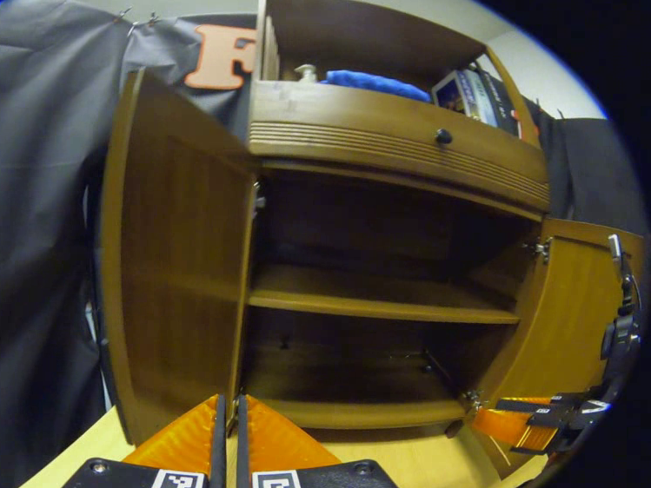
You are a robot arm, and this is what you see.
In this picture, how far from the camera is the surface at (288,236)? approx. 67.4 centimeters
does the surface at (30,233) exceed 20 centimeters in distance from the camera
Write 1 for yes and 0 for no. 1
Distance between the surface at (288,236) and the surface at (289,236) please approx. 0.2 centimeters
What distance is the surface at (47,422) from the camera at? approx. 27.2 centimeters
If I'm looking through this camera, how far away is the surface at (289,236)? approx. 67.4 centimeters
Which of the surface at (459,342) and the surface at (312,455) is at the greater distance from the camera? the surface at (459,342)
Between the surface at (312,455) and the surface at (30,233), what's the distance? approx. 59.4 centimeters
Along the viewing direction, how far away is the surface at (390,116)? approx. 35.3 centimeters
